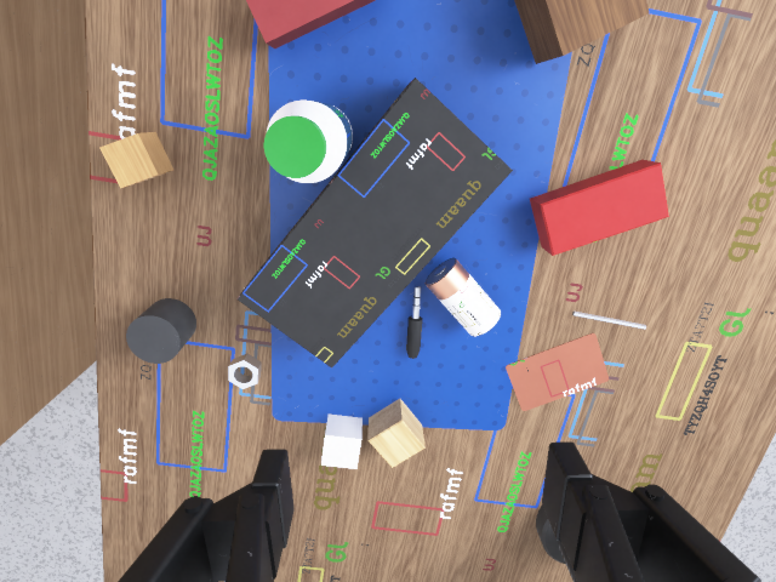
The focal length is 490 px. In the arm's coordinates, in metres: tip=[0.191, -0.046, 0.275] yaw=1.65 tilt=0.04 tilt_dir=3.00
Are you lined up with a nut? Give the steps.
Nut: at (240, 377)
Going straight down, the gripper lands at: (393, 271)
Offset right in the image: about -0.138 m
Offset up in the image: about -0.115 m
Image right, in the arm's axes = (cos(yaw), sin(yaw)) = (cos(1.65), sin(1.65)) = (-0.079, 0.997)
Image up, in the arm's axes = (-sin(yaw), cos(yaw)) = (-0.997, -0.079)
Move = offset right * image right + offset up * image up = -0.138 * (-0.079, 0.997) + (-0.115) * (-0.997, -0.079) = (0.126, -0.129) m
Goal = tip + move = (0.191, -0.046) + (0.126, -0.129) = (0.317, -0.175) m
Distance to move = sqrt(0.126^2 + (-0.129)^2) = 0.180 m
Lined up (within 0.02 m)? 0.180 >= 0.02, so no
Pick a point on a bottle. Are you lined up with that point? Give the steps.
Bottle: at (307, 142)
Going straight down, the gripper lands at: (393, 271)
Offset right in the image: about -0.045 m
Offset up in the image: about 0.095 m
Image right, in the arm's axes = (cos(yaw), sin(yaw)) = (cos(1.65), sin(1.65)) = (-0.079, 0.997)
Image up, in the arm's axes = (-sin(yaw), cos(yaw)) = (-0.997, -0.079)
Move = offset right * image right + offset up * image up = -0.045 * (-0.079, 0.997) + 0.095 * (-0.997, -0.079) = (-0.091, -0.052) m
Goal = tip + move = (0.191, -0.046) + (-0.091, -0.052) = (0.100, -0.098) m
Distance to move = sqrt((-0.091)^2 + (-0.052)^2) = 0.105 m
Lined up (within 0.02 m)? 0.105 >= 0.02, so no
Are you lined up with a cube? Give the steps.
Cube: at (342, 441)
Going straight down, the gripper lands at: (393, 271)
Offset right in the image: about -0.046 m
Offset up in the image: about -0.167 m
Image right, in the arm's axes = (cos(yaw), sin(yaw)) = (cos(1.65), sin(1.65)) = (-0.079, 0.997)
Image up, in the arm's axes = (-sin(yaw), cos(yaw)) = (-0.997, -0.079)
Move = offset right * image right + offset up * image up = -0.046 * (-0.079, 0.997) + (-0.167) * (-0.997, -0.079) = (0.170, -0.033) m
Goal = tip + move = (0.191, -0.046) + (0.170, -0.033) = (0.361, -0.079) m
Distance to move = sqrt(0.170^2 + (-0.033)^2) = 0.173 m
Lined up (within 0.02 m)? 0.173 >= 0.02, so no
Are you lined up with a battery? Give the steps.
Battery: at (463, 297)
Going straight down, the gripper lands at: (393, 271)
Offset right in the image: about 0.058 m
Offset up in the image: about -0.032 m
Image right, in the arm's axes = (cos(yaw), sin(yaw)) = (cos(1.65), sin(1.65)) = (-0.079, 0.997)
Image up, in the arm's axes = (-sin(yaw), cos(yaw)) = (-0.997, -0.079)
Move = offset right * image right + offset up * image up = 0.058 * (-0.079, 0.997) + (-0.032) * (-0.997, -0.079) = (0.027, 0.060) m
Goal = tip + move = (0.191, -0.046) + (0.027, 0.060) = (0.218, 0.014) m
Distance to move = sqrt(0.027^2 + 0.060^2) = 0.066 m
Lined up (within 0.02 m)? 0.066 >= 0.02, so no
